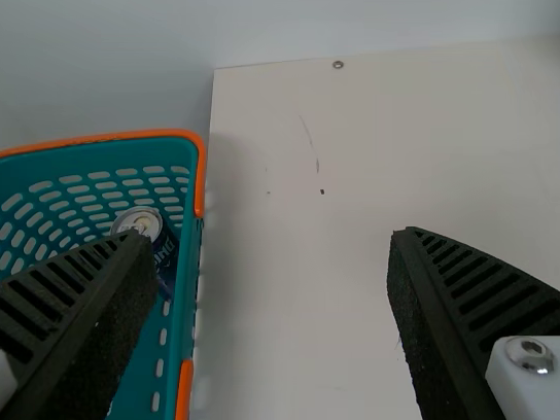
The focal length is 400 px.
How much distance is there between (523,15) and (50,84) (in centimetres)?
64.3

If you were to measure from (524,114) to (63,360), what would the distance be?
0.518 m

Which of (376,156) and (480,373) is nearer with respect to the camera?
(480,373)

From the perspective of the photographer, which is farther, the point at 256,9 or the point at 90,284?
the point at 256,9

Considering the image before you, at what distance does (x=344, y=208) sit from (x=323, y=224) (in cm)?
2.9

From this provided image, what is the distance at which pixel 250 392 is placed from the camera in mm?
333

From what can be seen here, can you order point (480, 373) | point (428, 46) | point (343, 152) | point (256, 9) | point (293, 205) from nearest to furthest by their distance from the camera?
1. point (480, 373)
2. point (293, 205)
3. point (343, 152)
4. point (256, 9)
5. point (428, 46)

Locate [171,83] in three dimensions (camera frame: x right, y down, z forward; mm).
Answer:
(-154, -179, 574)

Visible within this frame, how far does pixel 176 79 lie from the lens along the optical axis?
1.866ft

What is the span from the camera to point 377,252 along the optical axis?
384mm

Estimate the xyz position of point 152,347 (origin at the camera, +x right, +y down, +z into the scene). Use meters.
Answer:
(-0.156, 0.169, 0.501)

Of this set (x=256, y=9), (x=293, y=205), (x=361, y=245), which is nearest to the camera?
(x=361, y=245)

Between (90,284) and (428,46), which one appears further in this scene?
(428,46)

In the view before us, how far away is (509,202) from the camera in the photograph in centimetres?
39.6

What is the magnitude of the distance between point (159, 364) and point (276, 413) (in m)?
0.220

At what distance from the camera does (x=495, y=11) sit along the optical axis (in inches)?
19.34

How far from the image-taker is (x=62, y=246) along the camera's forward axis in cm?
54.5

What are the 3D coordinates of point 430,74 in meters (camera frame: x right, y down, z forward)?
(0.194, -0.174, 0.504)

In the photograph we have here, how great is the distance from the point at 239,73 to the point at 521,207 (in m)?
0.381

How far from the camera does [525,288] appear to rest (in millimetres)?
84

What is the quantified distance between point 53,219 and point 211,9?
330 mm

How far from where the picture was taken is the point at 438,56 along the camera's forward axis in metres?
0.520

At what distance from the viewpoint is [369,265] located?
14.92 inches
